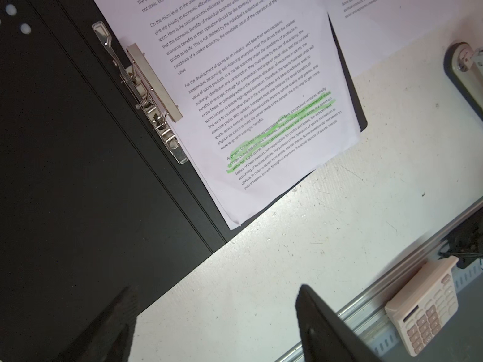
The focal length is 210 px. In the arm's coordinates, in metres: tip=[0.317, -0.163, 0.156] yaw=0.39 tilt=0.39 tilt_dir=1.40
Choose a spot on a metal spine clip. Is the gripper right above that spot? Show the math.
Metal spine clip: at (138, 76)
Spot straight below the gripper: (182, 213)
Offset right in the image ~ -0.040 m
Offset up in the image ~ 0.130 m
Image right, in the arm's axes = (cos(yaw), sin(yaw)) = (cos(0.39), sin(0.39)) = (0.925, 0.380)
Image up, in the arm's axes = (-sin(yaw), cos(yaw)) = (-0.380, 0.925)
Move = offset right * image right + offset up * image up = -0.040 * (0.925, 0.380) + 0.130 * (-0.380, 0.925) = (-0.086, 0.105) m
Target = tip + move = (0.317, -0.163) + (-0.086, 0.105) = (0.231, -0.058) m
Distance to move = sqrt((-0.086)**2 + 0.105**2) = 0.136 m
Lined up (within 0.02 m)? 0.136 >= 0.02, so no
